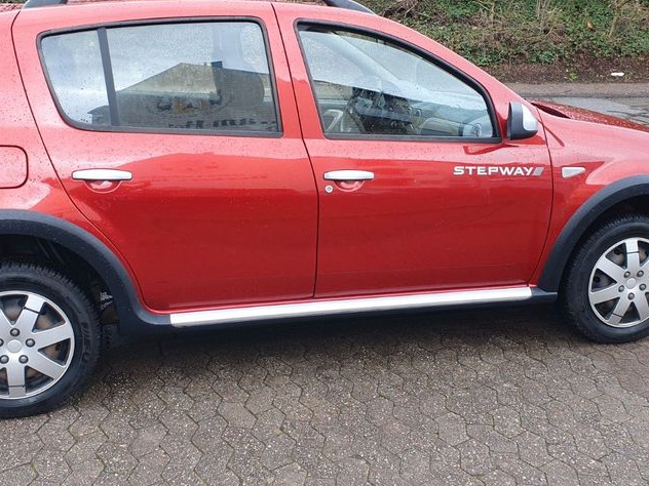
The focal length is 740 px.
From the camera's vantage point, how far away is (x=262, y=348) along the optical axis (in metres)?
3.87

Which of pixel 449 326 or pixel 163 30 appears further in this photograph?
pixel 449 326

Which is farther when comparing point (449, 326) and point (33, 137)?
point (449, 326)

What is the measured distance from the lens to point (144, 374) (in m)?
3.59

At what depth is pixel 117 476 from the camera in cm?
287

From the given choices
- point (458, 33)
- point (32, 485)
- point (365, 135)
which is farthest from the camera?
point (458, 33)

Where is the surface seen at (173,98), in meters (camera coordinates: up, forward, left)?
(0.63, 3.17, 0.66)

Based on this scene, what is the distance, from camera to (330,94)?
10.9 feet

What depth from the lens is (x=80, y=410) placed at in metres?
3.29

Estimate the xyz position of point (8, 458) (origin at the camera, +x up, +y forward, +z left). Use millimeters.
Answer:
(-862, 2961, 1263)

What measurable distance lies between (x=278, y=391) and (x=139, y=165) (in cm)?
123

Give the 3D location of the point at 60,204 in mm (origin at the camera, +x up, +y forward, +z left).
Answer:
(159, 3006, 1094)

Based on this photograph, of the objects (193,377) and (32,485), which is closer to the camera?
(32,485)

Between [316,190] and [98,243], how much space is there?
962mm

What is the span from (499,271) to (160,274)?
5.37 feet

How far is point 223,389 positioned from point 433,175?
1.39 metres

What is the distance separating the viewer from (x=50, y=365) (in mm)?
3168

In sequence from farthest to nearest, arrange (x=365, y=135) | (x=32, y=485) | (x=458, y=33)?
(x=458, y=33) > (x=365, y=135) > (x=32, y=485)

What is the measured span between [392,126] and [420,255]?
62cm

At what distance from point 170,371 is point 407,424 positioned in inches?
46.4

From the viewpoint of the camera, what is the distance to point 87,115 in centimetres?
308

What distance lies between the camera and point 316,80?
3.32m

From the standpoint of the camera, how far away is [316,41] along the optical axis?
337 cm
